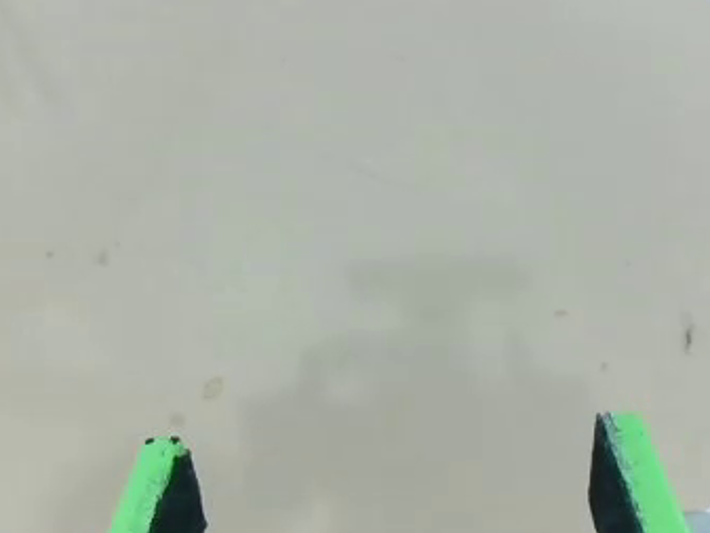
(1) depth of pixel (260, 411)
Answer in centimeters.
Solution: approx. 33.8 centimetres
(2) depth of pixel (481, 220)
Answer in centimeters.
Solution: approx. 34.4 centimetres
(3) depth of pixel (199, 89)
Answer in centimeters.
Solution: approx. 34.1 centimetres
(4) depth of pixel (405, 424)
Answer in centimeters.
Solution: approx. 34.0 centimetres
(5) depth of pixel (72, 38)
Answer in centimeters.
Solution: approx. 33.9 centimetres
(6) depth of pixel (658, 226)
Answer in centimeters.
Solution: approx. 34.7 centimetres
(7) Let me know the depth of pixel (49, 205). Answer in centimeters.
Solution: approx. 33.7 centimetres
